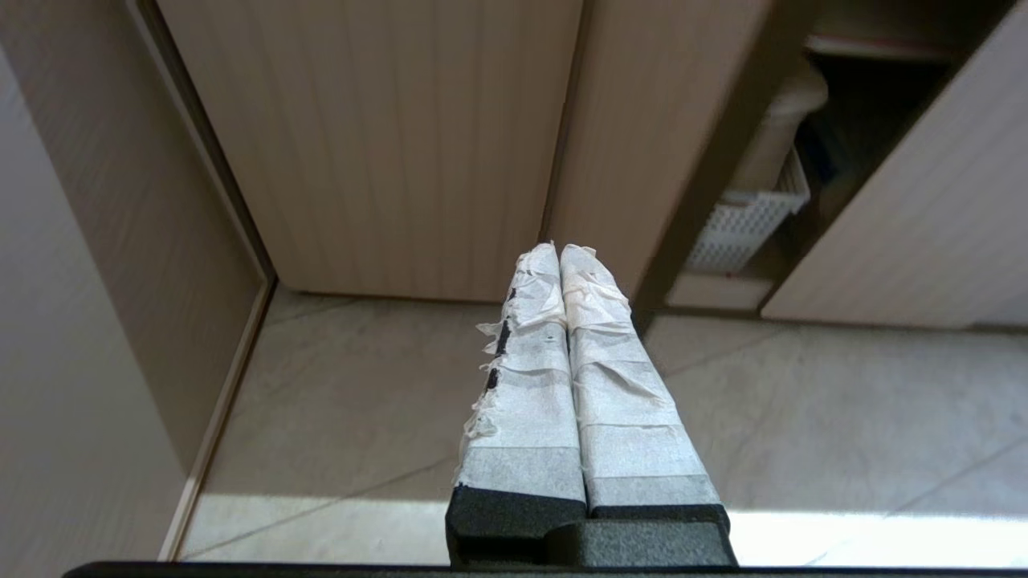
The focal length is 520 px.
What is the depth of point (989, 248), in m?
0.791
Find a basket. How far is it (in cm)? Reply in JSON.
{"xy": [748, 215], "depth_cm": 83.9}
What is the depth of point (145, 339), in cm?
59.5
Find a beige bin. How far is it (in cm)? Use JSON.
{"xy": [801, 97], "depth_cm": 72.6}
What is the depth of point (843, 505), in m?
0.809
